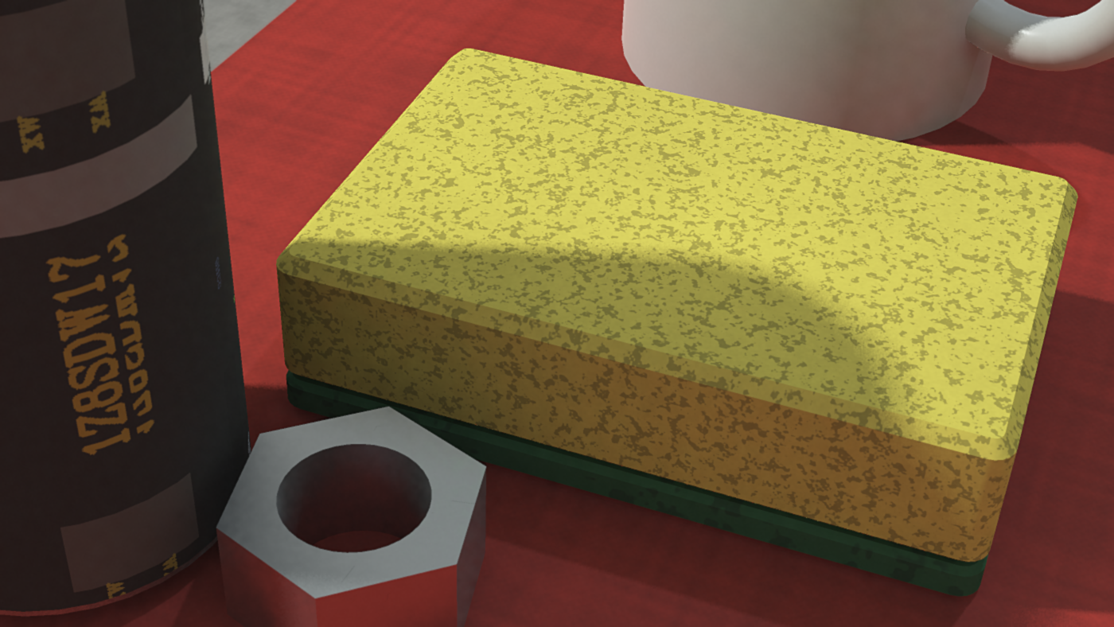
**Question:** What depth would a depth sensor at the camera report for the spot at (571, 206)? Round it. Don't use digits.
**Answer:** Ten inches

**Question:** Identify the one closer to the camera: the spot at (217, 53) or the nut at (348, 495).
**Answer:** The nut at (348, 495)

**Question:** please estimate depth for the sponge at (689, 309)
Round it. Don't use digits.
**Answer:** Ten inches

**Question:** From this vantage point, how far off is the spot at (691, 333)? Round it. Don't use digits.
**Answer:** Nine inches

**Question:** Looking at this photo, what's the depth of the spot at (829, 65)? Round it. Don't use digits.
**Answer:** Thirteen inches

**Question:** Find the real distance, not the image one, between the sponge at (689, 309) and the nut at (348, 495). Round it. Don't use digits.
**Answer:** Two inches

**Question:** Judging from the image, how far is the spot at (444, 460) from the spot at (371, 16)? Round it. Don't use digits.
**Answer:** Six inches

